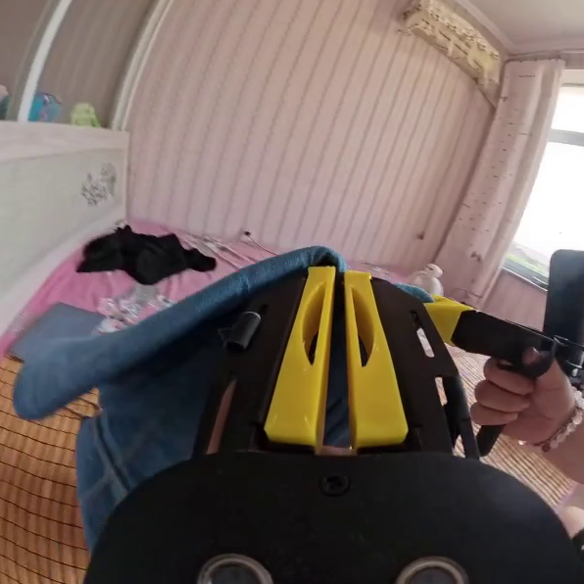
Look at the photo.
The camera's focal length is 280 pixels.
| depth to the spot at pixel (413, 61) | 1.30 metres |
| depth to the spot at pixel (289, 232) | 1.82 metres |
| depth to the spot at pixel (187, 111) | 1.30 metres |
| depth to the spot at pixel (399, 224) | 1.97 metres |
| depth to the spot at pixel (287, 113) | 1.41 metres |
| depth to the spot at pixel (534, 252) | 1.59 metres |
| the spot at pixel (275, 40) camera range | 1.16 metres |
